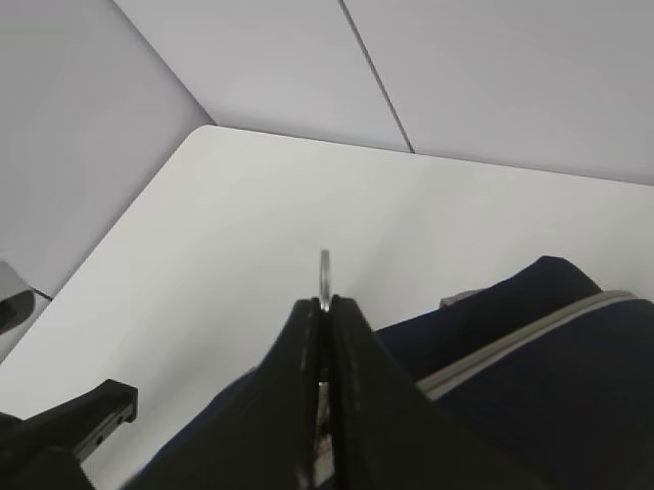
How far from the camera would you say the spot at pixel (619, 214) is in meters? Format: JSON
Answer:
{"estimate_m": 0.382}
From where the camera sits, does the spot at pixel (516, 69) lie nearer than the spot at pixel (71, 15)? Format: JSON
Answer:
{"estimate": true}
How far does the spot at pixel (19, 111) lie from the point of view of this shot in meters? Format: JSON
Answer:
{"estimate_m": 0.634}
Estimate the distance from the camera to the spot at pixel (52, 338). Measure in meters. Format: JSON
Answer:
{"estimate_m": 0.660}
Checking: how far is the spot at pixel (236, 258) from my camera right now in meters? Format: JSON
Answer:
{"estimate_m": 0.575}
Checking: how far is the spot at pixel (115, 325) from my camera right now in meters? Format: JSON
Answer:
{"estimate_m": 0.610}
